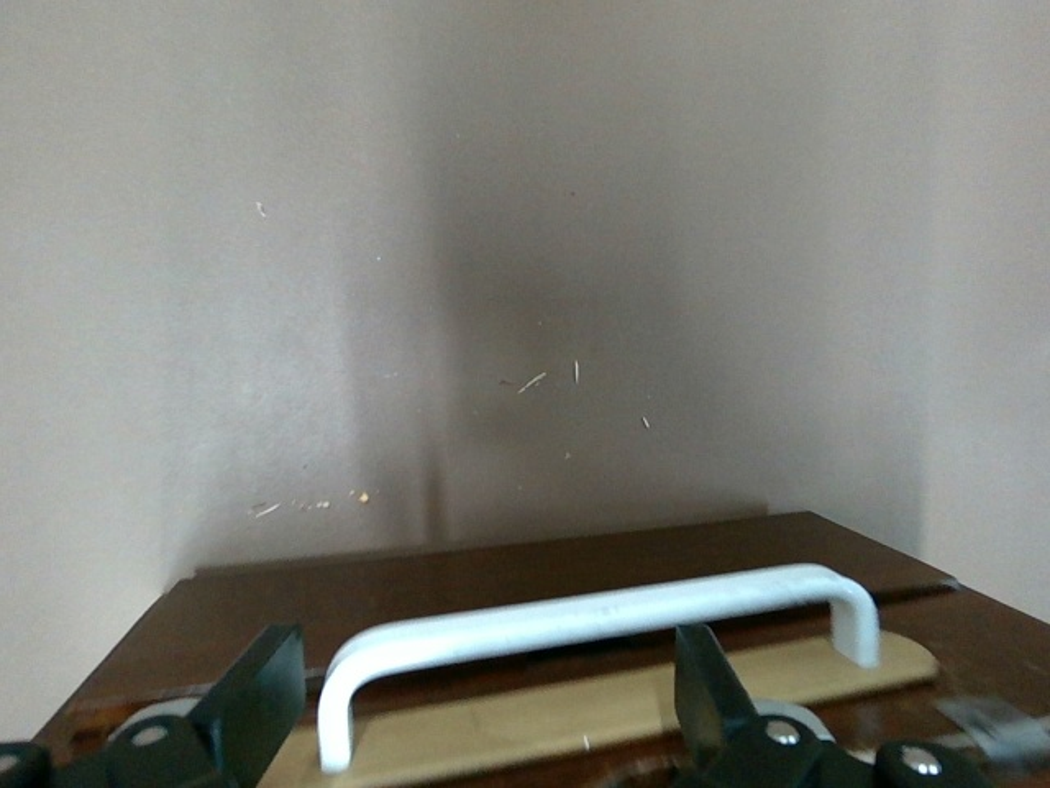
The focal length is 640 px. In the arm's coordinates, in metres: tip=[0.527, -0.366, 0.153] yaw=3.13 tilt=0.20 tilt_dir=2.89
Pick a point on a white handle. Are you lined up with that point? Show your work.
White handle: at (414, 644)
Where the gripper would land: (487, 633)
Gap right in the image: about -0.019 m
Gap up in the image: about -0.001 m
Image right, in the arm's axes = (cos(yaw), sin(yaw)) = (cos(3.13), sin(3.13)) = (-1.000, 0.012)
Image up, in the arm's axes = (-sin(yaw), cos(yaw)) = (-0.012, -1.000)
Move = gap right * image right + gap up * image up = -0.019 * (-1.000, 0.012) + (-0.001) * (-0.012, -1.000) = (0.019, 0.001) m
Target = tip + move = (0.527, -0.366) + (0.019, 0.001) = (0.546, -0.365) m
Distance to move = sqrt(0.019^2 + 0.001^2) = 0.019 m
Lined up (within 0.02 m)? 0.019 < 0.02, so yes
